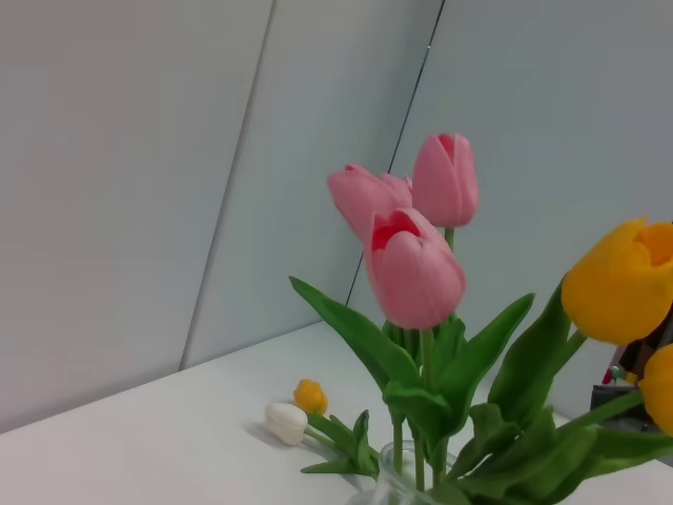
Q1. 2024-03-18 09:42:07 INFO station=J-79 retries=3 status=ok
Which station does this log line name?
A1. The log line names station J-79.

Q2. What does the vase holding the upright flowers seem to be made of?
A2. Clear glass or plastic

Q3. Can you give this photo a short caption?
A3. Tulips on a white tabletop

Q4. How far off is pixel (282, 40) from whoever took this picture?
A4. 69.3cm.

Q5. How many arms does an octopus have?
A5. Eight arms

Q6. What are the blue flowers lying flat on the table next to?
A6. Those flowers are white and yellow, not blue; they lie near a vase.

